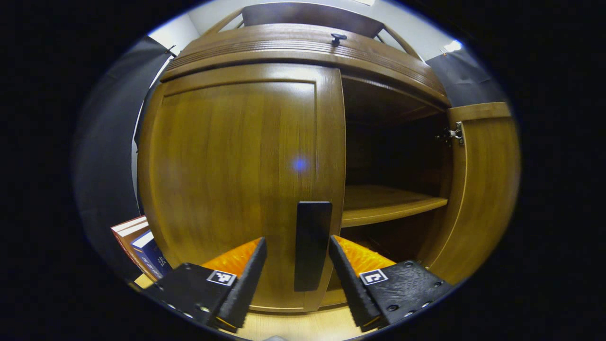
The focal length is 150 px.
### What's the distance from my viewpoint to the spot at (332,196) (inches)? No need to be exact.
About 6 in

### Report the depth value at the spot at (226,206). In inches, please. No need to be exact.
About 6 in

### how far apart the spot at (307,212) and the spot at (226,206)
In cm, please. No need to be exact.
About 8 cm

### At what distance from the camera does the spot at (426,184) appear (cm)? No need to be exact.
About 26 cm

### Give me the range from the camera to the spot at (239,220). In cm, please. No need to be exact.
About 14 cm

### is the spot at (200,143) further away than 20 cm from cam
No

